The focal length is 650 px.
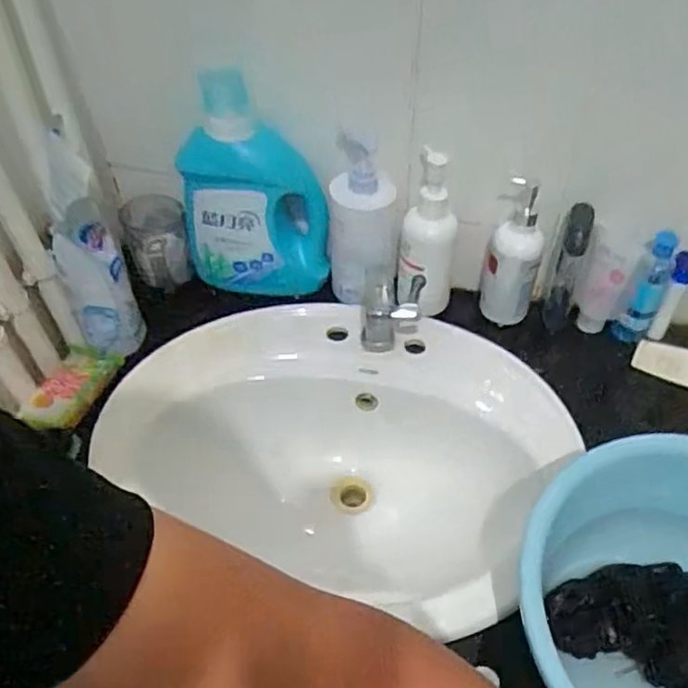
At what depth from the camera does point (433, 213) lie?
0.81 metres

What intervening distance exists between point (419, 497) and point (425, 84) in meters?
0.49

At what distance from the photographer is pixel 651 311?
81.5 cm

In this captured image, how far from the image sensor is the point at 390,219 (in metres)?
0.83

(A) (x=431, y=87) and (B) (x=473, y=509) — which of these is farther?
(B) (x=473, y=509)

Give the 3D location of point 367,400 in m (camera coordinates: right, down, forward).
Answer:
(0.032, 0.074, 0.836)

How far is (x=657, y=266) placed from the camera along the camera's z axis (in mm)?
781

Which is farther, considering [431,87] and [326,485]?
[326,485]

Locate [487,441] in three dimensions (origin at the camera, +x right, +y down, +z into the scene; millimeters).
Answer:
(187, 126, 820)

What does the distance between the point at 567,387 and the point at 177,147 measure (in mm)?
595

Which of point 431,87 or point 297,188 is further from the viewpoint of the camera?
point 297,188

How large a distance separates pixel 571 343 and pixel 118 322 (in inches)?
22.85

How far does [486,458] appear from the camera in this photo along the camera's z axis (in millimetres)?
823

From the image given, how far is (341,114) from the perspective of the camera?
30.67 inches

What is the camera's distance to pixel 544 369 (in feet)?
2.97

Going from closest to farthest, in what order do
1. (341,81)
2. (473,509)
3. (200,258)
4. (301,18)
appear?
1. (301,18)
2. (341,81)
3. (473,509)
4. (200,258)

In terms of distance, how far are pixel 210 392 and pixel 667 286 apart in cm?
58.7

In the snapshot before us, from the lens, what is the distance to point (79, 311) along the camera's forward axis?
81.5 cm

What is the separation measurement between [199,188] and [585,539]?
2.015 ft

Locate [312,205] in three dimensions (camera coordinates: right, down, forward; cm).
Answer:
(-3.5, -17.0, 85.4)

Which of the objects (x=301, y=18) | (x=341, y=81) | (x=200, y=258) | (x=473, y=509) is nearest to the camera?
(x=301, y=18)

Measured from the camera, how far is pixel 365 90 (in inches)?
29.56

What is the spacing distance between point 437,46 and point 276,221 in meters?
0.31
